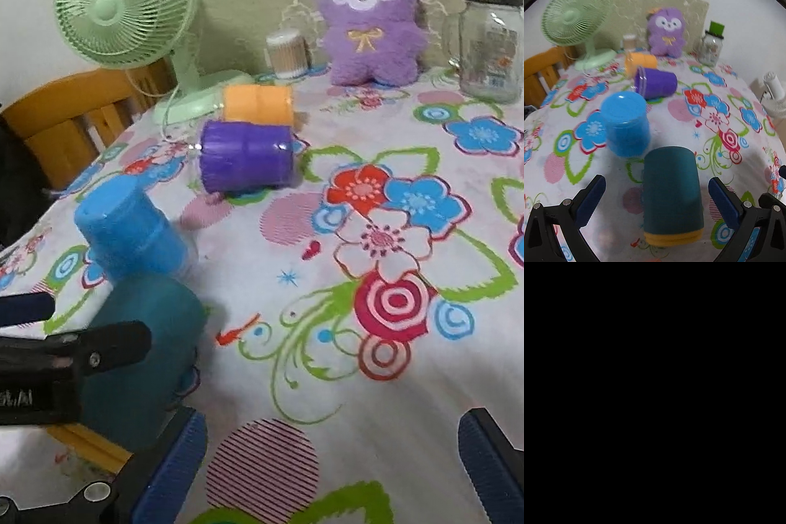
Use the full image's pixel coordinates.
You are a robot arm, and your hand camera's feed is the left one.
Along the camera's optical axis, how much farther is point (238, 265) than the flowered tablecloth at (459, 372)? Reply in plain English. by 10.4 cm
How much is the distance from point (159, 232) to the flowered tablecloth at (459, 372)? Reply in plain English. That's roughly 20.9 cm.
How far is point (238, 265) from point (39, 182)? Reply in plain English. About 97.1 cm, straight-line.
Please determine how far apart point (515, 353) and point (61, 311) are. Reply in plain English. approx 34.6 cm
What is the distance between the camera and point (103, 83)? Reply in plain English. It's 68.9 cm away.
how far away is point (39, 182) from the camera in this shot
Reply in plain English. I'd estimate 96.3 cm.
